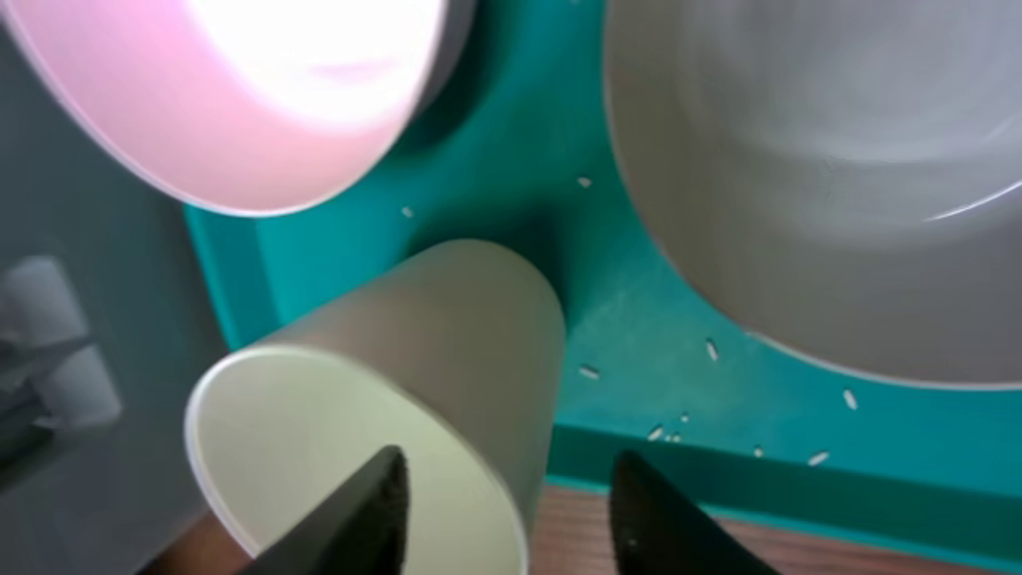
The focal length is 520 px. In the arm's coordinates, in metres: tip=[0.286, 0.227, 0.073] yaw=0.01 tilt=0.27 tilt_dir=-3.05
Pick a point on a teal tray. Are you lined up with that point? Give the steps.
Teal tray: pixel (914, 489)
Going straight down, the gripper lands at: (511, 458)
Gap right in the picture ≈ 0.107 m
Gap up in the picture ≈ -0.051 m
Picture right, in the arm's axes = (cos(yaw), sin(yaw)) = (cos(0.01), sin(0.01)) = (1.000, 0.010)
Picture up, in the arm's axes = (-sin(yaw), cos(yaw)) = (-0.010, 1.000)
Move = gap right × picture right + gap up × picture up = 0.107 × (1.000, 0.010) + (-0.051) × (-0.010, 1.000) = (0.108, -0.050) m
New position = tip + move = (0.286, 0.227) + (0.108, -0.050) = (0.394, 0.177) m
Length of the move = √(0.108² + (-0.050)²) = 0.119 m
Lined up (within 0.02 m)? 0.119 ≥ 0.02, so no
